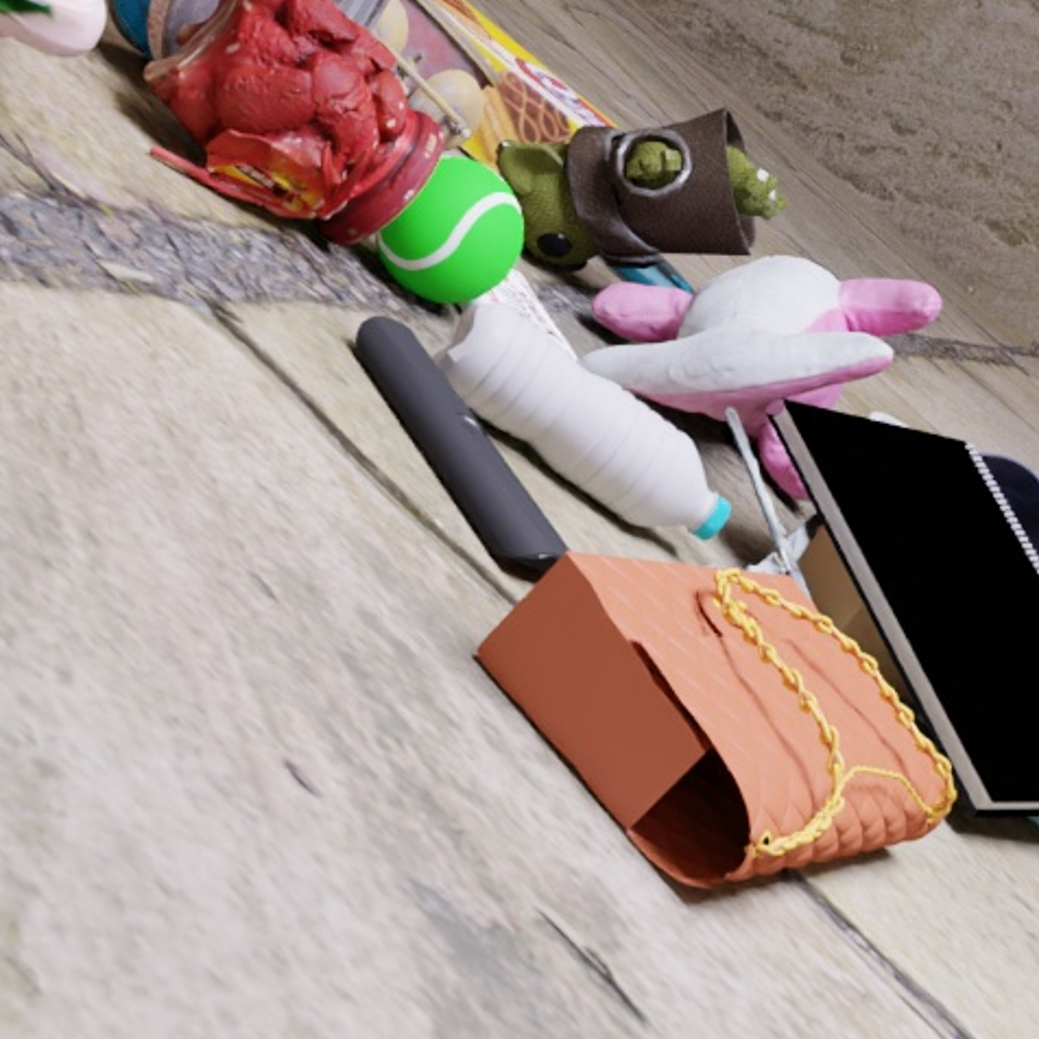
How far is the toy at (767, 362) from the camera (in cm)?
105.6
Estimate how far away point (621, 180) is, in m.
1.076
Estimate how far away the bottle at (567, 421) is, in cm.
82.2
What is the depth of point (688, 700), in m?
0.633
